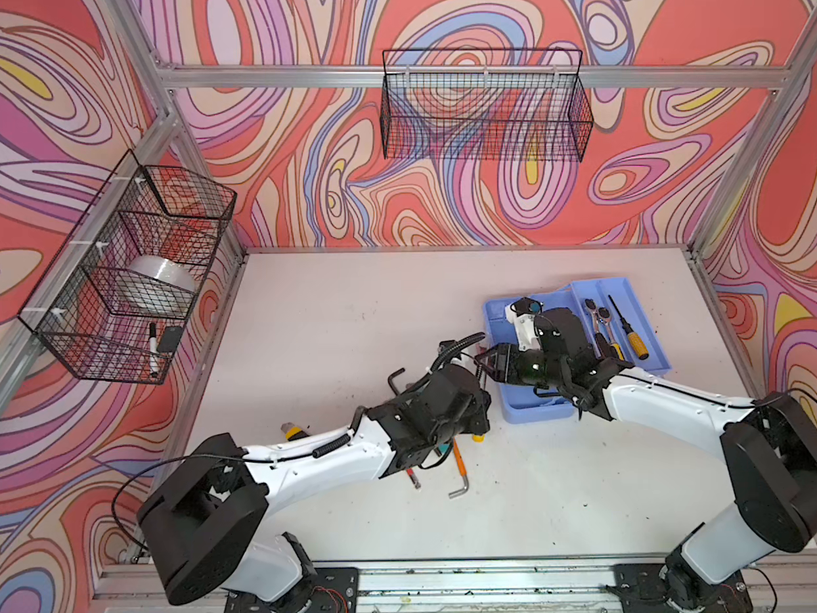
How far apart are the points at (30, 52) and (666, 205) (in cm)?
124.3
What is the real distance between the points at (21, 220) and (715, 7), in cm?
114.2
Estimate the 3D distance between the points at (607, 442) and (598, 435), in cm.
2.0
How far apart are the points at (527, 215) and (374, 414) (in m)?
0.751
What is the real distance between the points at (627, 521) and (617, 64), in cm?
84.7
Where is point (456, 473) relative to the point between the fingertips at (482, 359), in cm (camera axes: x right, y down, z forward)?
-4.8, 20.5, -1.1
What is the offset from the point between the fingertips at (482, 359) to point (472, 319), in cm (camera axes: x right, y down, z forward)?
-0.7, -6.3, 21.4
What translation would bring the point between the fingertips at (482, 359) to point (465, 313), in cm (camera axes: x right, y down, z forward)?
-2.3, -7.8, 22.0
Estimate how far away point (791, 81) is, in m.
0.920
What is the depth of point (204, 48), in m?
0.888
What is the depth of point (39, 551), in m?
0.650
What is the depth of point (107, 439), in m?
0.794
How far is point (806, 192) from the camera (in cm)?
89.2
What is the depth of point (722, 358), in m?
1.043
